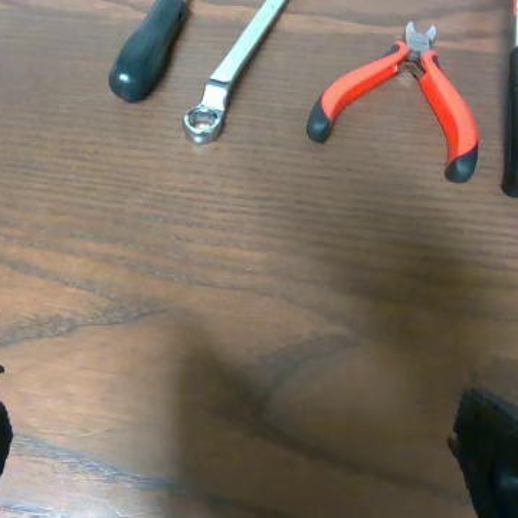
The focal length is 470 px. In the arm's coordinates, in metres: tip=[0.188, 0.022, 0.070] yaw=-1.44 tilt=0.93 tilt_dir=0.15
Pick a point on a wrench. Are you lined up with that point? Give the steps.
Wrench: at (205, 120)
Going straight down, the gripper lands at: (232, 464)
Offset right in the image ≈ -0.014 m
Offset up in the image ≈ 0.158 m
Image right, in the arm's axes = (cos(yaw), sin(yaw)) = (cos(-1.44), sin(-1.44)) = (0.130, -0.991)
Image up, in the arm's axes = (-sin(yaw), cos(yaw)) = (0.991, 0.130)
Move = offset right · image right + offset up · image up = -0.014 · (0.130, -0.991) + 0.158 · (0.991, 0.130) = (0.155, 0.034) m
Goal = tip + move = (0.188, 0.022) + (0.155, 0.034) = (0.343, 0.056) m
Length of the move = √(0.155² + 0.034²) = 0.159 m
Lined up (within 0.02 m)? 0.159 ≥ 0.02, so no
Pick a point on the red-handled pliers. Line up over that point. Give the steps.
Red-handled pliers: at (412, 52)
Going straight down, the gripper lands at: (232, 464)
Offset right in the image ≈ 0.096 m
Offset up in the image ≈ 0.202 m
Image right, in the arm's axes = (cos(yaw), sin(yaw)) = (cos(-1.44), sin(-1.44)) = (0.130, -0.991)
Image up, in the arm's axes = (-sin(yaw), cos(yaw)) = (0.991, 0.130)
Move = offset right · image right + offset up · image up = 0.096 · (0.130, -0.991) + 0.202 · (0.991, 0.130) = (0.213, -0.069) m
Goal = tip + move = (0.188, 0.022) + (0.213, -0.069) = (0.401, -0.047) m
Length of the move = √(0.213² + (-0.069)²) = 0.224 m
Lined up before the move (within 0.02 m)? 0.224 ≥ 0.02, so no
